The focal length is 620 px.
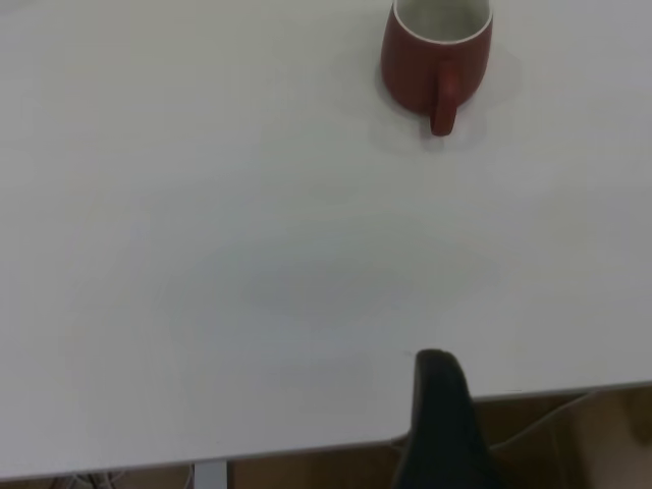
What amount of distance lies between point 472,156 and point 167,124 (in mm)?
273

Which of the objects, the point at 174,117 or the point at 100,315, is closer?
the point at 100,315

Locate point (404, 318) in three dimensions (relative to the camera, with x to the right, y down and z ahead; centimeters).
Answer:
(5.7, 5.2, 49.0)

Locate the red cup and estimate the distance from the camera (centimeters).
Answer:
[436, 56], 50.0 centimeters

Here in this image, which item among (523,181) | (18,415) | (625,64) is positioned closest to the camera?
(18,415)

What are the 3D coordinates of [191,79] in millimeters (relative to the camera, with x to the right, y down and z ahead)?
(-132, -160, 584)

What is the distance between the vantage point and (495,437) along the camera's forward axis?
1.271 meters

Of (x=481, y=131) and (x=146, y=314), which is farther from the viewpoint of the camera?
(x=481, y=131)

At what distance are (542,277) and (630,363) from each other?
0.292 ft

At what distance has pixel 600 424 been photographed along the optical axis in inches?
50.28

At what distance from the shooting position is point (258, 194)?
536 millimetres

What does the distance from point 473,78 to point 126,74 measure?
0.316 m

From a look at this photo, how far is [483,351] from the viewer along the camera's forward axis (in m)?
0.479

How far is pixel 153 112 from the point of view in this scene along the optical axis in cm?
57.0

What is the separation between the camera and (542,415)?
4.217ft

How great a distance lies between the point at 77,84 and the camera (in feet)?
1.913

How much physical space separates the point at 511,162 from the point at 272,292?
0.236m

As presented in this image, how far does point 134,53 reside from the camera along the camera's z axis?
0.597 metres
